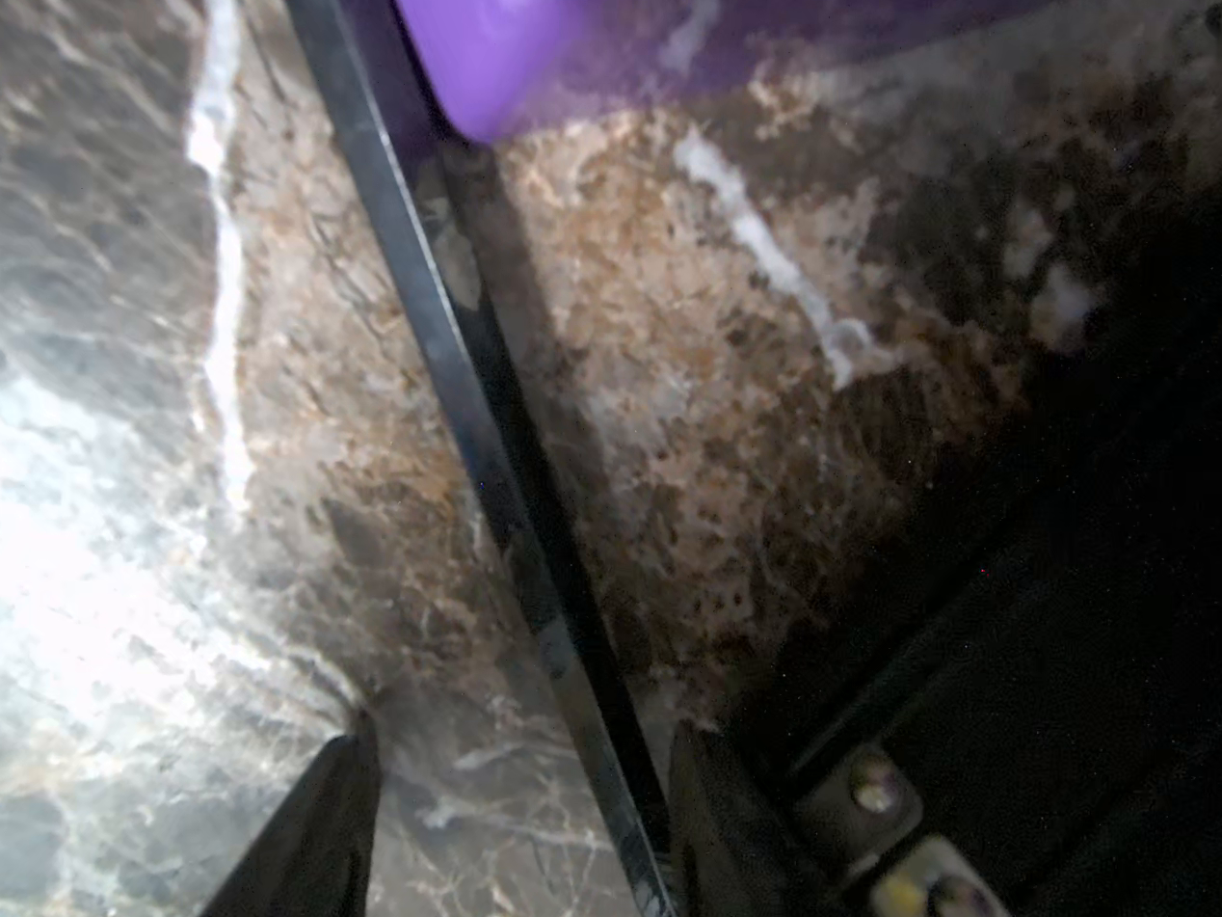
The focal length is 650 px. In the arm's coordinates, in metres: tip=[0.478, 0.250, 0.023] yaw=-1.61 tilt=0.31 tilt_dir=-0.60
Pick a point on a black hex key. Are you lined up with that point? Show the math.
Black hex key: at (449, 354)
Going straight down, the gripper lands at: (513, 723)
Gap right in the image ≈ -0.010 m
Gap up in the image ≈ 0.055 m
Image right, in the arm's axes = (cos(yaw), sin(yaw)) = (cos(-1.61), sin(-1.61)) = (-0.039, -0.999)
Image up, in the arm's axes = (-sin(yaw), cos(yaw)) = (0.999, -0.039)
Move = gap right * image right + gap up * image up = -0.010 * (-0.039, -0.999) + 0.055 * (0.999, -0.039) = (0.055, 0.008) m
New position = tip + move = (0.478, 0.250) + (0.055, 0.008) = (0.533, 0.258) m
Length of the move = sqrt(0.055^2 + 0.008^2) = 0.056 m
Lined up (within 0.02 m)? 0.056 >= 0.02, so no
